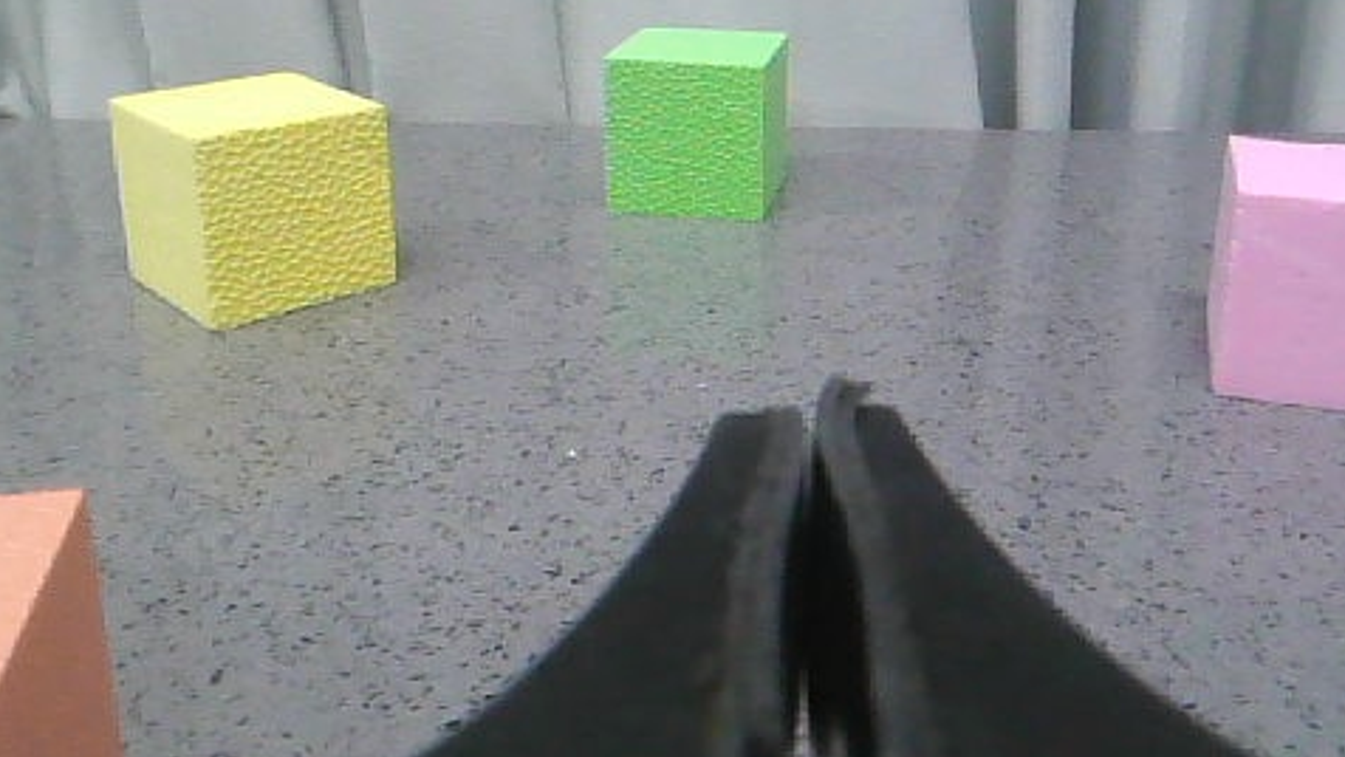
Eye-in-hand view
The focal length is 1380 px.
Tell me the width of the yellow cube in the real world. Use centimetres. Probably around 8.3 centimetres.
Find the depth of the yellow cube. Use centimetres. About 41.0 centimetres.
